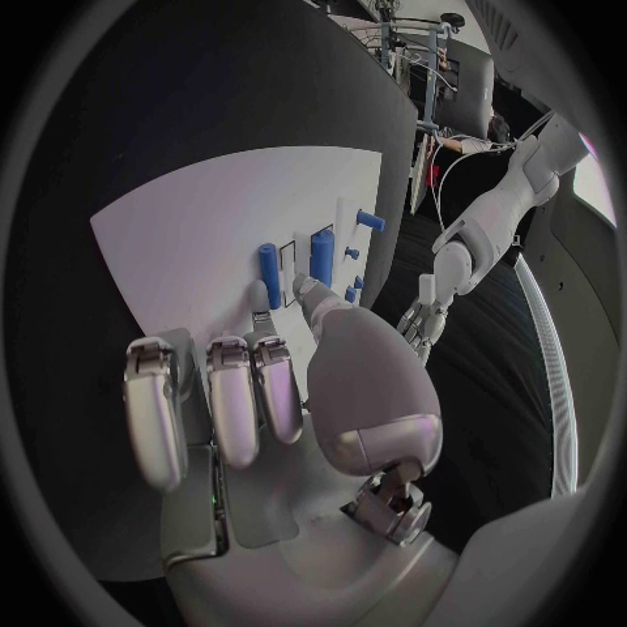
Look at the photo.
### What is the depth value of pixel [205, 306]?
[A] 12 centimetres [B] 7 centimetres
[A]

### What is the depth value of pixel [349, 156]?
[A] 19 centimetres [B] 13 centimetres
[A]

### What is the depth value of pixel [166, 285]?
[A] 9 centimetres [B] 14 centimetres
[A]

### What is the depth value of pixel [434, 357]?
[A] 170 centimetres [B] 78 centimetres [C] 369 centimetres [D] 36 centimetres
[B]

